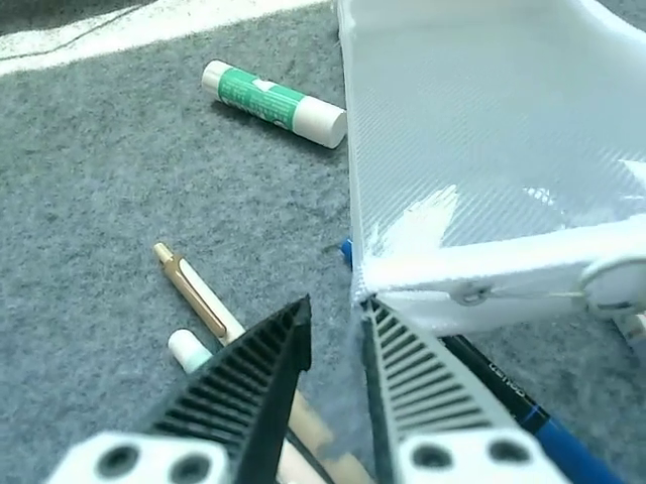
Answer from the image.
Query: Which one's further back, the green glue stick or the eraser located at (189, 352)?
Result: the green glue stick
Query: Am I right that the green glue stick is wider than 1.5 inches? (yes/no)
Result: no
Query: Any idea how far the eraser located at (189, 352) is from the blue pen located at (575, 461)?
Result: 5.6 inches
